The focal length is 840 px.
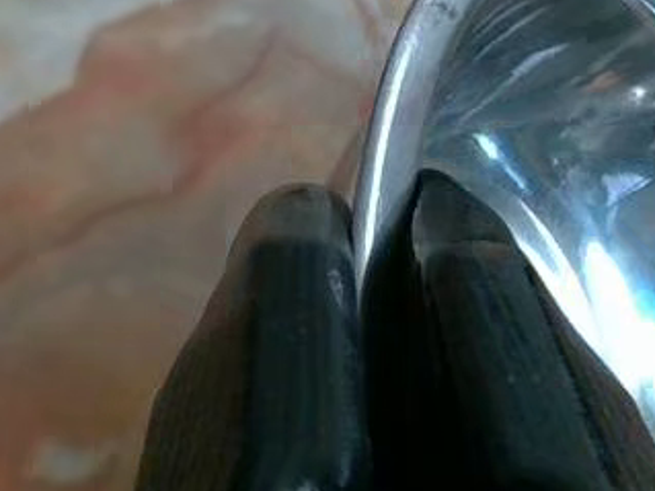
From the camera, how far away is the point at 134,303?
17.8cm

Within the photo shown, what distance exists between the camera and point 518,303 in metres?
0.07

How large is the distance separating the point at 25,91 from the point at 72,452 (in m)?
0.09

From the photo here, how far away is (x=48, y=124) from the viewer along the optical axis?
0.627 feet

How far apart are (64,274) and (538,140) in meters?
0.11

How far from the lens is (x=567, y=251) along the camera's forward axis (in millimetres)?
199

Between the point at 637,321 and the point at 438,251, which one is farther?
the point at 637,321

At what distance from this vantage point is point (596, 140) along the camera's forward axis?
191 mm

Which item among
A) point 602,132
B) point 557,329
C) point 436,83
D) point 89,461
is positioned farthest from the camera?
point 602,132

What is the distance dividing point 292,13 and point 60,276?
116 mm

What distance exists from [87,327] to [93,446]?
24 millimetres

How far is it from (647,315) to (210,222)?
10.8 centimetres

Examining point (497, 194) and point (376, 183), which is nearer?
point (376, 183)

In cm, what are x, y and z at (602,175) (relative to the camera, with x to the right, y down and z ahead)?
(6.4, -1.6, 19.6)

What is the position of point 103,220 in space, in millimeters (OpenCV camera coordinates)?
(-50, -5, 185)

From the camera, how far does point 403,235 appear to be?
90 millimetres

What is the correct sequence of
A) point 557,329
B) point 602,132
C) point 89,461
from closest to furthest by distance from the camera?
point 557,329, point 89,461, point 602,132

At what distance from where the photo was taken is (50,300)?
0.558 feet

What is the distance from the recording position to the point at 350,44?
0.25 m

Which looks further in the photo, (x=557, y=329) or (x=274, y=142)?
(x=274, y=142)

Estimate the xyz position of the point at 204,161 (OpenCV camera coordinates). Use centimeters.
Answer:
(-3.1, -2.1, 20.6)

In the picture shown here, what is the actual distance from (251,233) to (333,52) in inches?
6.89

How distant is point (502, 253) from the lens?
0.08 metres
